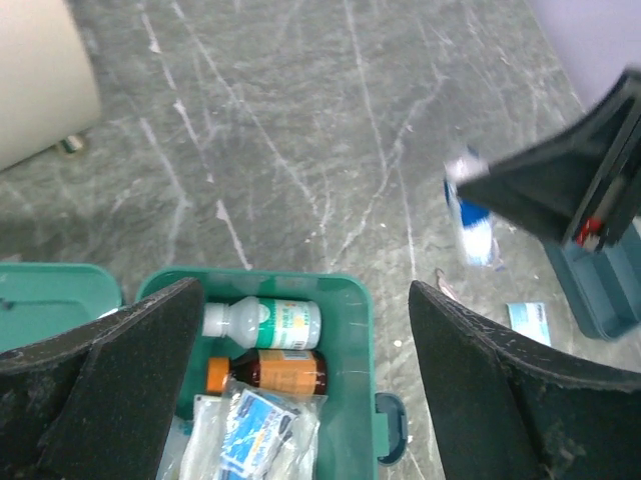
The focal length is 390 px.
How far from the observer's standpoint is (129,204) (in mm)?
364

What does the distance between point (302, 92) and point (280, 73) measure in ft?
0.11

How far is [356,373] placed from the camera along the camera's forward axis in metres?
0.29

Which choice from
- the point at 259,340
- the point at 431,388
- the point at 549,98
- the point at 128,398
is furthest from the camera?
the point at 549,98

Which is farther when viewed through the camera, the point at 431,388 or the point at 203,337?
the point at 203,337

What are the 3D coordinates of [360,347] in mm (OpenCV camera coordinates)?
(30, 77, 287)

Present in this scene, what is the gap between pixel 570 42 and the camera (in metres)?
0.67

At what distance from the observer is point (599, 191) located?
22.7 cm

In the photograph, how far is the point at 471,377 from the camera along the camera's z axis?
87 mm

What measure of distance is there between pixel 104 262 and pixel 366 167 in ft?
0.95

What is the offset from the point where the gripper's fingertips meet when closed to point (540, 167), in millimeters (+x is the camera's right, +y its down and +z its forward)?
(139, -67, 98)

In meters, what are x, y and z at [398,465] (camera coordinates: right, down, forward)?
(0.078, 0.220, 0.383)

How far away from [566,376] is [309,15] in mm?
530

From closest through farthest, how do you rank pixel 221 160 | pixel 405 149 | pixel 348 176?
pixel 221 160 < pixel 348 176 < pixel 405 149

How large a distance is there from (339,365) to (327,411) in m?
0.05

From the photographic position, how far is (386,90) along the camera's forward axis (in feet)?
1.64

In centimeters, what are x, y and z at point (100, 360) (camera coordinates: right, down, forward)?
(-4.8, 2.6, 8.5)

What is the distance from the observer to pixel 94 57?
0.39 metres

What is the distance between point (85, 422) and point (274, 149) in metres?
0.37

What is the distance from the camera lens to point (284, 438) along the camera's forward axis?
300 mm

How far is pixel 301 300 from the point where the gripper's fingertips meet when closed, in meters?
0.21

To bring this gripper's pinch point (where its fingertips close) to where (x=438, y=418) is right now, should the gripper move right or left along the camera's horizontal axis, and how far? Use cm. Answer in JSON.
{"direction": "right", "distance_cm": 3.3}

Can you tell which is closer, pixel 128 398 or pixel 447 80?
pixel 128 398

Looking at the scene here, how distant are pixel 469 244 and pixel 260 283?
0.17m

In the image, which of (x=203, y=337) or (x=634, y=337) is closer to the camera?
(x=203, y=337)

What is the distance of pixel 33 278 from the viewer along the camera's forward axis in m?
0.24

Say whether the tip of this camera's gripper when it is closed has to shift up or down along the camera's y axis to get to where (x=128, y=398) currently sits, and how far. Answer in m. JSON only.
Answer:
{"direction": "down", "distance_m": 0.020}
